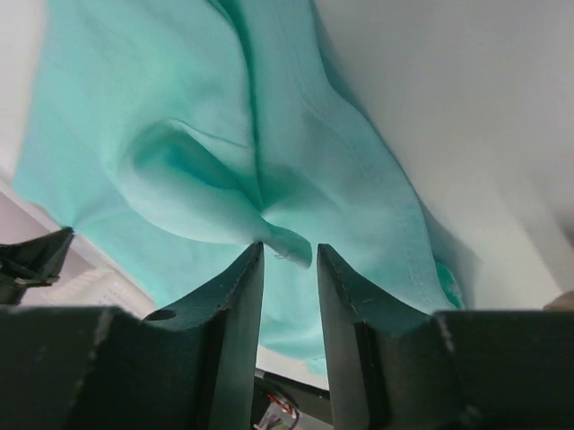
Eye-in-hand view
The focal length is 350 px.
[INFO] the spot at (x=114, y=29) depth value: 18 cm.
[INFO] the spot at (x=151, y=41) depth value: 17 cm.
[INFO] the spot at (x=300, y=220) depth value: 19 cm.
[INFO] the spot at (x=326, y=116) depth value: 14 cm.
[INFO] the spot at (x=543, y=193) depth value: 12 cm.
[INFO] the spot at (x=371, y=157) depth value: 14 cm.
